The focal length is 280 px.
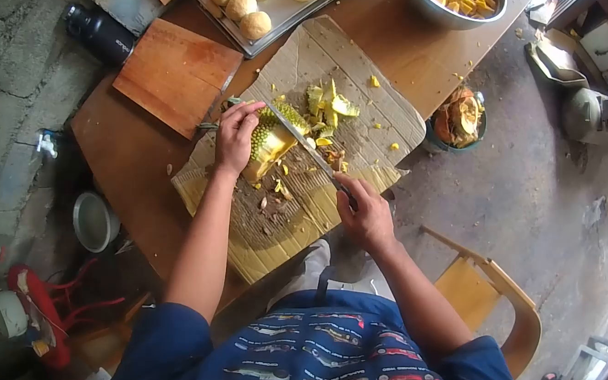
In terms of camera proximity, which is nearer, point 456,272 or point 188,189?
point 188,189

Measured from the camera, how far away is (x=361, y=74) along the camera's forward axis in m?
0.665

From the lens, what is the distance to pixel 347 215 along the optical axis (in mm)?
484

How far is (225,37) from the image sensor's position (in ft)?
2.219

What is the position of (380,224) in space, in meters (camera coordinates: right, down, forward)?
(0.125, 0.059, 0.454)

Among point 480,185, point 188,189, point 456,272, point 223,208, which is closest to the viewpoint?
point 223,208

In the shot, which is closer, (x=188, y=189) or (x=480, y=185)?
(x=188, y=189)

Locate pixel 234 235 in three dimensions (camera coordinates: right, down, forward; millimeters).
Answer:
(-167, 111, 661)

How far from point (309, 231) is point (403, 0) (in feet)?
2.312

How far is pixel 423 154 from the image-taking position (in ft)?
4.719

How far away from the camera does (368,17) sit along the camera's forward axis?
676 millimetres

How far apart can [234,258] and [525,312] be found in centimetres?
100.8

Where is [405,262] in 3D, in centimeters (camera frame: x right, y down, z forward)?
(16.9, 12.5, 44.3)

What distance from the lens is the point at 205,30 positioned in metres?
0.693

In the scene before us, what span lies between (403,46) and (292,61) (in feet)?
1.015

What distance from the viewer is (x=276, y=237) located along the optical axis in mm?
674

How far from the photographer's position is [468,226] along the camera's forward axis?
143.7 centimetres

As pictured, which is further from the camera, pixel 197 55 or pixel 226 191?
pixel 197 55

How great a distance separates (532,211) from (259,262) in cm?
177.7

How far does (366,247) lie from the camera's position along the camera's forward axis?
1.534 feet

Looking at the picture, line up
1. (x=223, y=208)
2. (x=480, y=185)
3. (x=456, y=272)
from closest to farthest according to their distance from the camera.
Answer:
(x=223, y=208), (x=456, y=272), (x=480, y=185)

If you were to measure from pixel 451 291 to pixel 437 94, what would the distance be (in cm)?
81.4

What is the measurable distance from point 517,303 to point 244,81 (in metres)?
1.171
